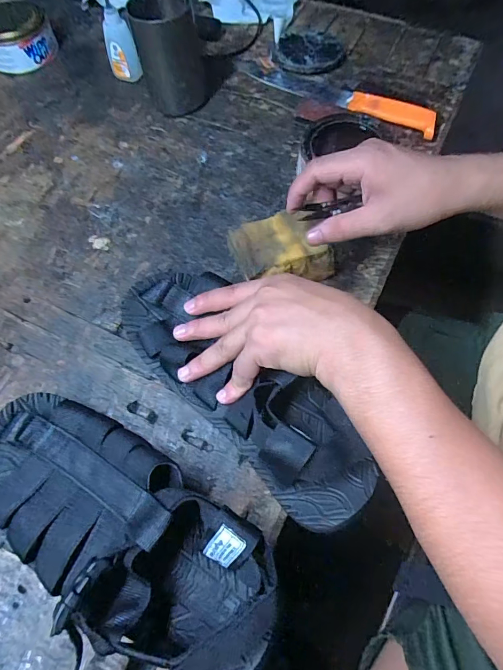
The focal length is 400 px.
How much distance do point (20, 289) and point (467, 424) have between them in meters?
0.423

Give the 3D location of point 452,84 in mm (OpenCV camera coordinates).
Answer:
(271, -339, 543)

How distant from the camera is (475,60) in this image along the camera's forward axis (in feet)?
1.863

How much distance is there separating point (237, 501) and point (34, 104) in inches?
21.78

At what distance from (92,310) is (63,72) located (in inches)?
14.63

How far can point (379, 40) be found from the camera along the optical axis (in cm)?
57.9

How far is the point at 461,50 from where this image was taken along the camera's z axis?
573 mm

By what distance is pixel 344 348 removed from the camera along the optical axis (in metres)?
0.266

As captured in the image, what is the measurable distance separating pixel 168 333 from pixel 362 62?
18.91 inches

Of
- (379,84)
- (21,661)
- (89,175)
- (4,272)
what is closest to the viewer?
(21,661)

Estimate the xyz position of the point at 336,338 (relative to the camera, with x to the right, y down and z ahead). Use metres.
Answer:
(0.057, 0.003, 0.270)

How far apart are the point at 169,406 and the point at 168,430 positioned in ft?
0.072

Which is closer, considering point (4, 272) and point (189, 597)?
point (189, 597)

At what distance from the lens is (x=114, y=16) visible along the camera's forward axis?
47.2 cm

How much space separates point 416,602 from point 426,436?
21.2 centimetres

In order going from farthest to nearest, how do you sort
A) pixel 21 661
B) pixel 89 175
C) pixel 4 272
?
pixel 89 175 > pixel 4 272 > pixel 21 661

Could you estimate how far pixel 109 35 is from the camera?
488 mm

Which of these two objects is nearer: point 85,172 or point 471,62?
point 85,172

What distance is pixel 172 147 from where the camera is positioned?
0.493 metres

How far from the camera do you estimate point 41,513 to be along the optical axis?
0.962 ft

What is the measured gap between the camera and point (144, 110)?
20.33 inches

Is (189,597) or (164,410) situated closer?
(189,597)

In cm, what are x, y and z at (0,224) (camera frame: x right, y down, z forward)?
(-28.4, -12.5, 44.4)
